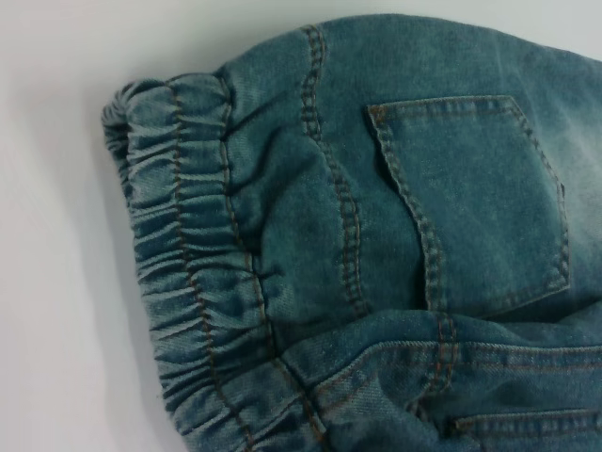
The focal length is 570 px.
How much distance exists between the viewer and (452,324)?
233mm

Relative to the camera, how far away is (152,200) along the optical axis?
0.193 meters

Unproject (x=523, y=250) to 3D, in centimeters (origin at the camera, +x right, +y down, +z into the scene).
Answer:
(11.5, 1.1, 29.1)

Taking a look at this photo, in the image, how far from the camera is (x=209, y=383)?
19.9 centimetres

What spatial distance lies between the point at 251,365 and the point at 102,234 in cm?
7.0

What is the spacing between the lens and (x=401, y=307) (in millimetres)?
247

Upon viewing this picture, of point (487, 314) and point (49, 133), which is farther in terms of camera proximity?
point (487, 314)

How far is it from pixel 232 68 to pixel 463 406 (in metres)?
0.164

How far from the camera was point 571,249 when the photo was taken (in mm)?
311

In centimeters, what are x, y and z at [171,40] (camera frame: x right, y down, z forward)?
(-5.0, -7.7, 23.4)

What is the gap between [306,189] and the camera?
0.227 meters

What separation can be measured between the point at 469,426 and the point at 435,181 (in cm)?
11.0

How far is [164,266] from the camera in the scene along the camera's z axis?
196 mm

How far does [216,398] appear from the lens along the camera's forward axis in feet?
0.649

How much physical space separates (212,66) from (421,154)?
0.345 ft

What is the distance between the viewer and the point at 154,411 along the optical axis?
0.642 feet

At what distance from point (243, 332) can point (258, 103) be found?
3.36 inches

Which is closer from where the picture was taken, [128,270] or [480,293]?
[128,270]

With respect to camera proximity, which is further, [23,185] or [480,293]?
[480,293]

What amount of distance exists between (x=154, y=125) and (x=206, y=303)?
0.063m

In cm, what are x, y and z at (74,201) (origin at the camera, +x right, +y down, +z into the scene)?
(-7.6, -0.9, 19.9)
